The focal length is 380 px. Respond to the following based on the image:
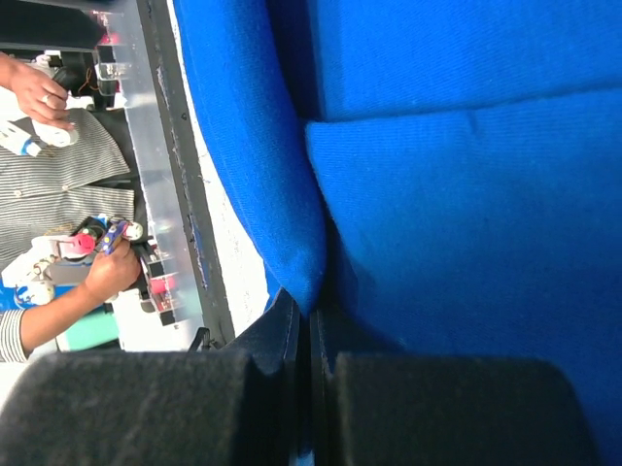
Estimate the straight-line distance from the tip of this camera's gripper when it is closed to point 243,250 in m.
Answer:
0.100

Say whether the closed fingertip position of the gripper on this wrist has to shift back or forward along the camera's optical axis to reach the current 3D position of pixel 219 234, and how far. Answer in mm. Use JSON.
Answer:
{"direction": "forward", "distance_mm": 138}

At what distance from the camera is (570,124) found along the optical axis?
5.9 cm

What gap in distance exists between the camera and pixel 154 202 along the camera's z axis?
24.98 inches

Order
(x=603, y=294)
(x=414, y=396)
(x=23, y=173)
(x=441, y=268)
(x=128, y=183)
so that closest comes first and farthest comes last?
(x=414, y=396) < (x=603, y=294) < (x=441, y=268) < (x=23, y=173) < (x=128, y=183)

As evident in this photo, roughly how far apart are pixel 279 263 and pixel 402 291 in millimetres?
39

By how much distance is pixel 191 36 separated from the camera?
0.398 ft

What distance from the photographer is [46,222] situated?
0.827 meters

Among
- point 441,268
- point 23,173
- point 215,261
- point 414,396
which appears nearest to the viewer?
point 414,396

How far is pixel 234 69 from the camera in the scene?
0.367 ft

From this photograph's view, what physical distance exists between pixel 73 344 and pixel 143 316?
1.319ft

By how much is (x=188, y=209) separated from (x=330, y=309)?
11.43 inches

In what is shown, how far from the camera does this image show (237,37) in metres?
0.111

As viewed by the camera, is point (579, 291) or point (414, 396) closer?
point (414, 396)

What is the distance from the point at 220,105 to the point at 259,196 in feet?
0.102

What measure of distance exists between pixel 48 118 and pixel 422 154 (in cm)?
73.2

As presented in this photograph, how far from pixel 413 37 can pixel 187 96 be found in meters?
0.235

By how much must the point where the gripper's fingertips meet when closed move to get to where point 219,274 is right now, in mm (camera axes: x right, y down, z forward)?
(-78, 13, 178)

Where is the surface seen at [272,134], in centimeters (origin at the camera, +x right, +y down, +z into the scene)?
(-1.1, -3.1, 11.3)

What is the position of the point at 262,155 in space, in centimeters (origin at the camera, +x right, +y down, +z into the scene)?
(-1.4, -2.4, 11.3)

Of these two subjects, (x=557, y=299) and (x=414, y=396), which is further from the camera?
(x=557, y=299)

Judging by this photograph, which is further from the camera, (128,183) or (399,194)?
(128,183)

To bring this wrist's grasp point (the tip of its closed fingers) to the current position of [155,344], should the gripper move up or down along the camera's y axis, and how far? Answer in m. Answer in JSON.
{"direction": "down", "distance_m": 0.584}

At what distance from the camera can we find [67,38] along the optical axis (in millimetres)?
166

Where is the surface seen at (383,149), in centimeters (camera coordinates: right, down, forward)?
(1.7, -2.1, 9.1)

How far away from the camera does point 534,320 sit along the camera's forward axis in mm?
74

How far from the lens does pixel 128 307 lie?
2075mm
